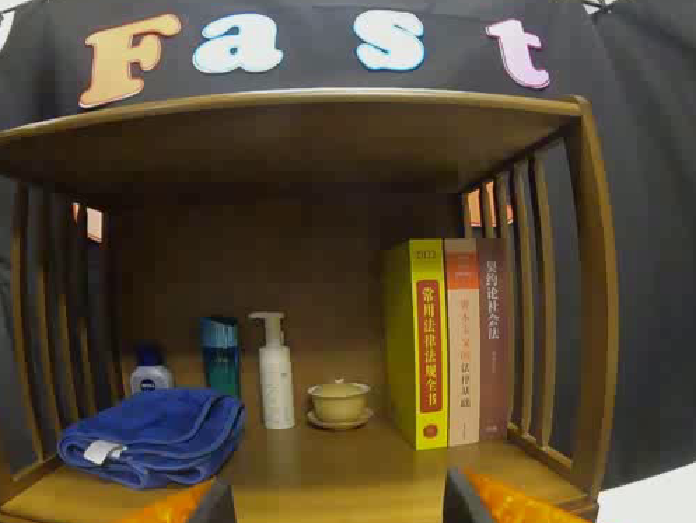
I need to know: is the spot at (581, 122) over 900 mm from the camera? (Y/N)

N

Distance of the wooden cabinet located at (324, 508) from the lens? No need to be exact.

It's about 34 cm away.

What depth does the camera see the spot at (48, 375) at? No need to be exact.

Close to 42 cm.

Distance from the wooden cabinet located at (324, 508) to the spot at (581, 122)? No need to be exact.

45 cm

